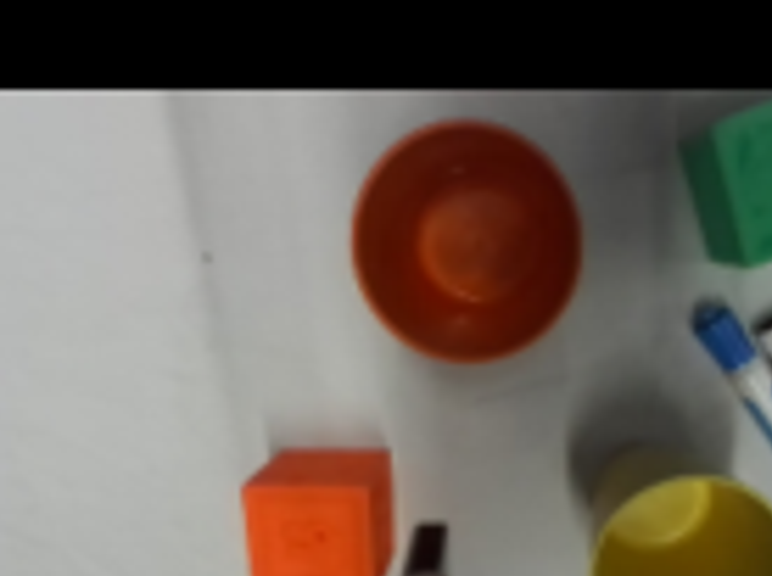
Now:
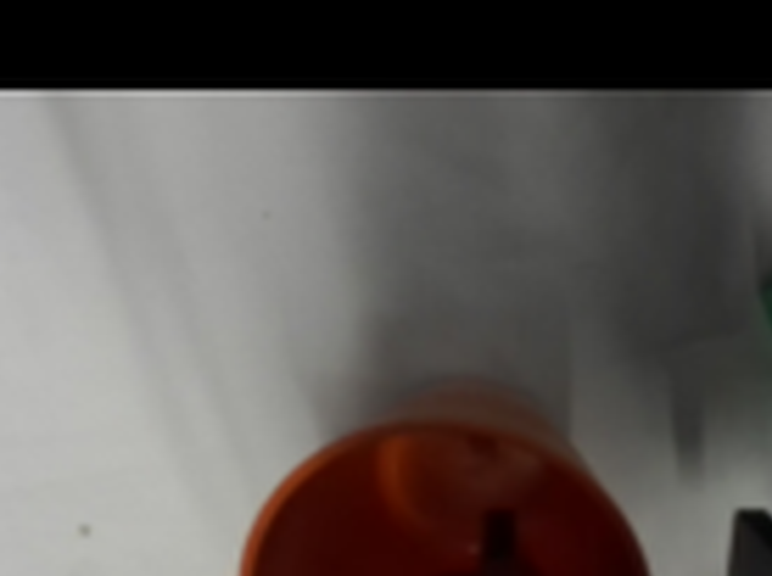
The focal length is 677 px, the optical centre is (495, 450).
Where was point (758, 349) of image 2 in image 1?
[672, 181]
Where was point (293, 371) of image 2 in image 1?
[368, 157]
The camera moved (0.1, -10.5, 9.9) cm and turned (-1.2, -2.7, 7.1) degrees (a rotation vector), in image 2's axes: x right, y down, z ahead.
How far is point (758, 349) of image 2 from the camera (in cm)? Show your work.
Match in image 1: (672, 181)
Lens distortion: small
Corrected for the turn = (672, 181) rotated by (1.2, 2.7, -7.1) degrees = (672, 139)
Parallax in y = 139 − 349 = -210 px
Pixels from centre = 139 − 450 = -311 px
Depth = (focal length × move down − pixels from centre × move ahead) ÷ parallax = (677 × (-10.5) − (-311) × 9.9) ÷ (-210) = (-7108.5 − (-3078.9)) ÷ (-210) = -4029.6 ÷ (-210) = 19.2 cm
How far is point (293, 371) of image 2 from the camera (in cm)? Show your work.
Match in image 1: (368, 157)
Lens distortion: small
Corrected for the turn = (368, 157) rotated by (1.2, 2.7, -7.1) degrees = (364, 159)
Parallax in y = 159 − 371 = -212 px
Pixels from centre = 159 − 450 = -291 px
Depth = (focal length × move down − pixels from centre × move ahead) ÷ parallax = (677 × (-10.5) − (-291) × 9.9) ÷ (-212) = (-7108.5 − (-2880.9)) ÷ (-212) = -4227.6 ÷ (-212) = 19.9 cm
